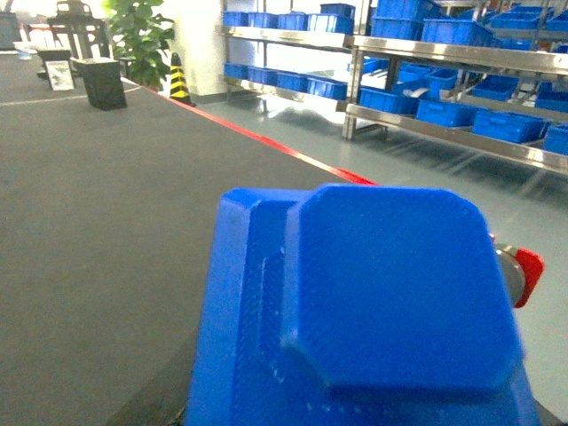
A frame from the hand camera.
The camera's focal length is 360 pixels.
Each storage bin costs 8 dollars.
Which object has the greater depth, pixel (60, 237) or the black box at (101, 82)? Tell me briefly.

The black box at (101, 82) is further.

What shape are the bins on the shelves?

The bins on the shelves are rectangular.

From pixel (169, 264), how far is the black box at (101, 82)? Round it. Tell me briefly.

About 87cm.

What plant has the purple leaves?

The plant in the background has green leaves, not purple ones.

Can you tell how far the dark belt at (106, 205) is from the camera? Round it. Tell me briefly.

58cm, roughly.

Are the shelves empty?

No, there are bins on the shelves.

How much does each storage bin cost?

Each storage bin costs 8 dollars.

